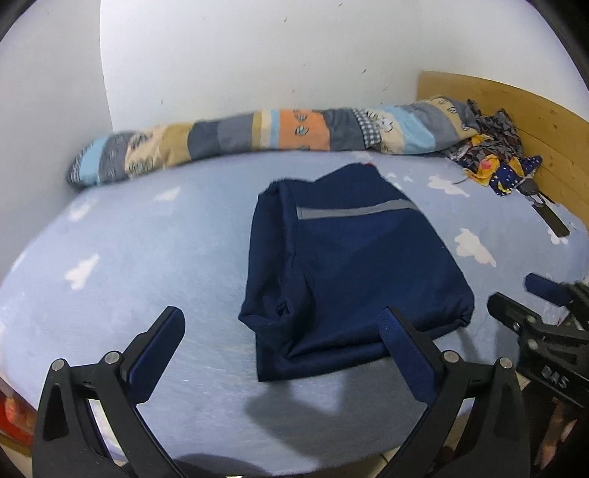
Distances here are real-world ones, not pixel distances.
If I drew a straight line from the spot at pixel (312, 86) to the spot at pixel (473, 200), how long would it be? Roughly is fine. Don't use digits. one hundred five centimetres
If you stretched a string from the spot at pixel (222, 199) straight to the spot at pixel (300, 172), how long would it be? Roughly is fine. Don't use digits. twenty-two centimetres
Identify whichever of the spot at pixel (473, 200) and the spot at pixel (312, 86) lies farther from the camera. the spot at pixel (312, 86)
